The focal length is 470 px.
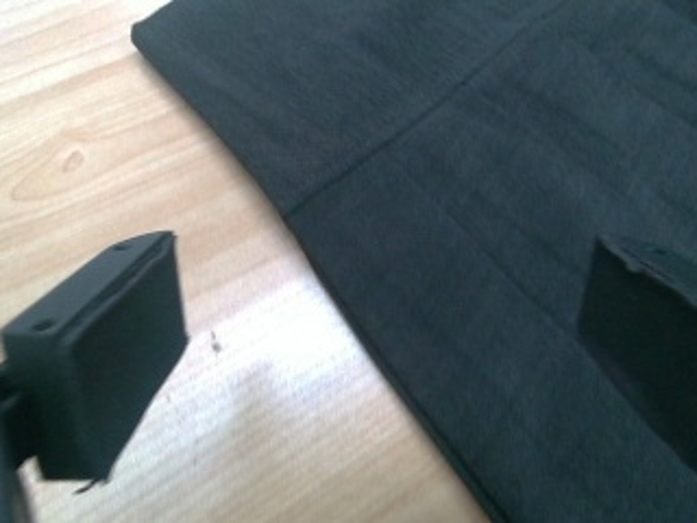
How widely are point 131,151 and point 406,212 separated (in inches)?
4.16

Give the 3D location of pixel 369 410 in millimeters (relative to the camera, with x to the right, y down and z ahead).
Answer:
(6, 46, 145)

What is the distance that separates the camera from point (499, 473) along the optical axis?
0.137 meters

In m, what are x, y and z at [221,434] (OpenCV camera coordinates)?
(-0.038, 0.052, 0.141)

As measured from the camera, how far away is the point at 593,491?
0.135m

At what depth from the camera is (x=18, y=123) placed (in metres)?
0.183

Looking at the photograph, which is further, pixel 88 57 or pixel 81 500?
pixel 88 57

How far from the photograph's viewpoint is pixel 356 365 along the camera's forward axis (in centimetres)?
15.0

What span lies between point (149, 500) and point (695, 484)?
0.516 feet

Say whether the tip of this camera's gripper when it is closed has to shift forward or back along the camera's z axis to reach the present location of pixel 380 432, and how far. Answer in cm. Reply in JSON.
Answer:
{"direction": "forward", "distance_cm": 2.9}

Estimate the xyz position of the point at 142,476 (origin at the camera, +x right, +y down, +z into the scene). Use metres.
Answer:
(-0.060, 0.062, 0.137)

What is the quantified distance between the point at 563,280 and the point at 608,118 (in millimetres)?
73

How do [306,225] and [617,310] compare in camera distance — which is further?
[306,225]

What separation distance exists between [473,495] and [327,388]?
2.07 inches

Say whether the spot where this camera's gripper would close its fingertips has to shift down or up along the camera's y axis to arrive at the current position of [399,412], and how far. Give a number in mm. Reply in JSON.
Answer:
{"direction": "down", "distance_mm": 39}

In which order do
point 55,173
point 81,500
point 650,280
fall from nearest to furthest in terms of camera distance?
1. point 650,280
2. point 81,500
3. point 55,173

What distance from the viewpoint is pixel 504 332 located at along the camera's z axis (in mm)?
153

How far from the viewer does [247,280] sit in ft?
0.527

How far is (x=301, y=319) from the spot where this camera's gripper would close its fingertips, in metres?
0.051

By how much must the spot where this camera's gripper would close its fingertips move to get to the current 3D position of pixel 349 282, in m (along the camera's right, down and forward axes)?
(-0.010, -0.001, 0.045)

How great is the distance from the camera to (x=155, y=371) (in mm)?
87

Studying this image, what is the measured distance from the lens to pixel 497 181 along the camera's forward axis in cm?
17.4

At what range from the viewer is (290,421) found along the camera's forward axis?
143mm

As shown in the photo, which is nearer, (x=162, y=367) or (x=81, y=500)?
(x=162, y=367)

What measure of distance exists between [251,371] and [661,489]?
0.125 m

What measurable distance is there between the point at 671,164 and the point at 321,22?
15.2 cm

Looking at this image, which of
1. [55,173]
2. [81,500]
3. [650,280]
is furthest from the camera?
[55,173]
